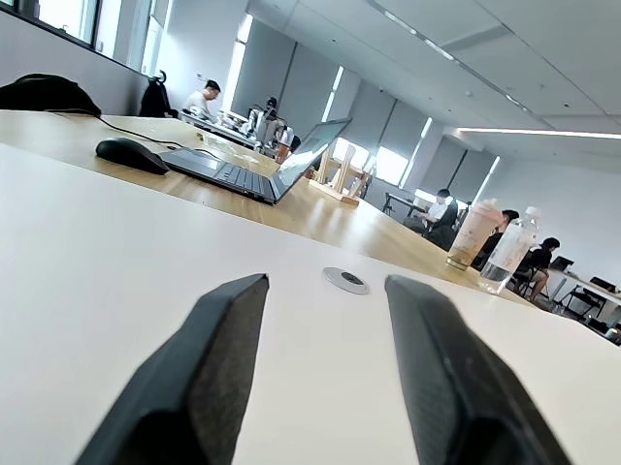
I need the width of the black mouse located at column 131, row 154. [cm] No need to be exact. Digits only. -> 4
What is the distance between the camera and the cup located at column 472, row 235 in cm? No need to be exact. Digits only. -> 73
